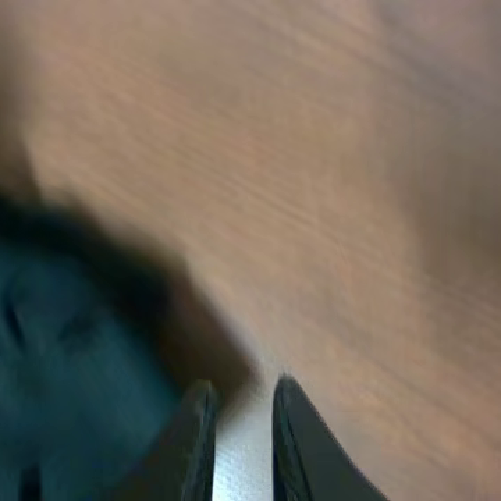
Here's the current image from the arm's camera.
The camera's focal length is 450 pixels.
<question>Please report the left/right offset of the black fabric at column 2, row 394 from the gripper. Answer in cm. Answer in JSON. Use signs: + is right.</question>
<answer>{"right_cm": -15.4}</answer>
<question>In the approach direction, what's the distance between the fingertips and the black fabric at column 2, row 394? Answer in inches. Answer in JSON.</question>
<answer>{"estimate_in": 5.8}</answer>
